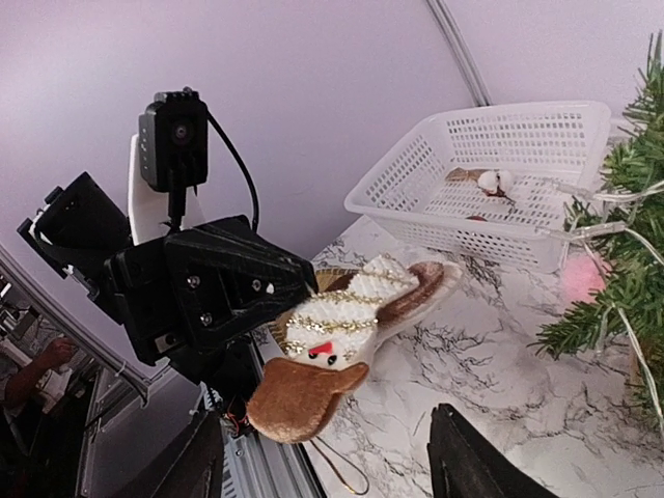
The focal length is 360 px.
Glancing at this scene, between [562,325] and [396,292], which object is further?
[562,325]

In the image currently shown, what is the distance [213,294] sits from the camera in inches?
7.06

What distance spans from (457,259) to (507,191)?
14.2 centimetres

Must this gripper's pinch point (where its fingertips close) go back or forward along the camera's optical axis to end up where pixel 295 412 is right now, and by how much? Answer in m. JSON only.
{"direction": "forward", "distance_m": 0.026}

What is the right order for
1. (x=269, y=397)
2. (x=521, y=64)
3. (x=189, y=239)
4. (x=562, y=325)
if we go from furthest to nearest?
(x=521, y=64) → (x=562, y=325) → (x=189, y=239) → (x=269, y=397)

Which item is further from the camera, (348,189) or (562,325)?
(348,189)

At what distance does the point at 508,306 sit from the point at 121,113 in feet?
2.14

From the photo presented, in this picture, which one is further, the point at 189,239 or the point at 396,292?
the point at 189,239

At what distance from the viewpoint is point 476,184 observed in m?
0.55

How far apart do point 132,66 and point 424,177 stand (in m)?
0.55

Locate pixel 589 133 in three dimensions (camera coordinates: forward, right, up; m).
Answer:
(0.373, 0.359, 0.152)

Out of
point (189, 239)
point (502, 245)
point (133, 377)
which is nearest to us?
point (189, 239)

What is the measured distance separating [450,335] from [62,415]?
127.9 centimetres

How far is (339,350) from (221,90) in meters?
0.58

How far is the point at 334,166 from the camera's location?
27.67 inches

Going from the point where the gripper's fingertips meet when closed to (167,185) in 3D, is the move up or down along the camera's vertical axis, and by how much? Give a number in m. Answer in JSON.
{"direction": "up", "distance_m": 0.085}

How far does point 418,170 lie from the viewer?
1.983 feet

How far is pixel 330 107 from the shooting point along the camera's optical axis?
0.66 meters

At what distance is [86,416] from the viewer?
804 millimetres

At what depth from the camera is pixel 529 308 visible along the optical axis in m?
0.34

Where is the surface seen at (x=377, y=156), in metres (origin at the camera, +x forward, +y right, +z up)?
(0.733, 0.114, 0.190)

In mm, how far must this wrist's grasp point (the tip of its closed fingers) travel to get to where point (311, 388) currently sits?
30

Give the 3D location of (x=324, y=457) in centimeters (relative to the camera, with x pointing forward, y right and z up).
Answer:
(35.4, 0.1, -23.6)

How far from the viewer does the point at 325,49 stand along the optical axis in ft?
2.04

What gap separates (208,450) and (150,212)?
14.8cm

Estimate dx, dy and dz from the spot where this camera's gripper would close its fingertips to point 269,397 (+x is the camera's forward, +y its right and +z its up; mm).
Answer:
(39, -23, -9)

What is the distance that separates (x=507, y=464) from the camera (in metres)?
0.06
